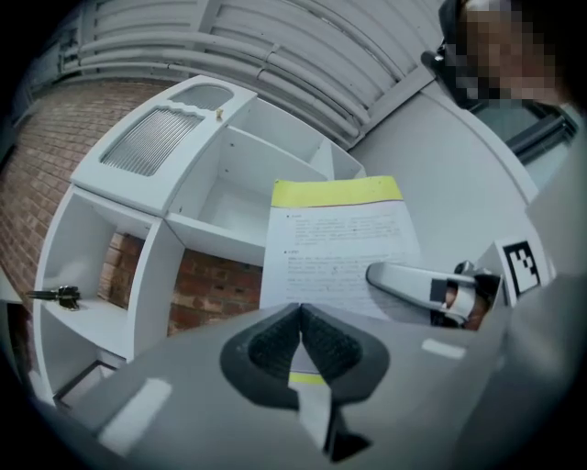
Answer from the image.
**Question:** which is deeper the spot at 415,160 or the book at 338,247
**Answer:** spot at 415,160

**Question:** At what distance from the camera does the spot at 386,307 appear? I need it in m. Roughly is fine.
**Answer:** 0.11

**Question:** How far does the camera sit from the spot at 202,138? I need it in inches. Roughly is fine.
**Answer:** 10

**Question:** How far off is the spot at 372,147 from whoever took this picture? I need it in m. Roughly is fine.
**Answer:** 1.15

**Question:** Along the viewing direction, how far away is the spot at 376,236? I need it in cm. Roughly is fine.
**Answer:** 14

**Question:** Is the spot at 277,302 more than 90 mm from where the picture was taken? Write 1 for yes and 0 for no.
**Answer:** 1

